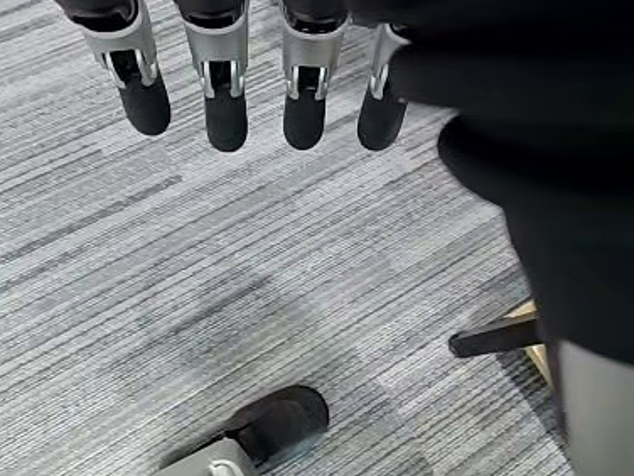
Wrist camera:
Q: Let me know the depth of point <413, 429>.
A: Around 23.2 inches.
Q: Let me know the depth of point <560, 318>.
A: Around 2.9 inches.
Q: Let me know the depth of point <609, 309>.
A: Around 2.6 inches.
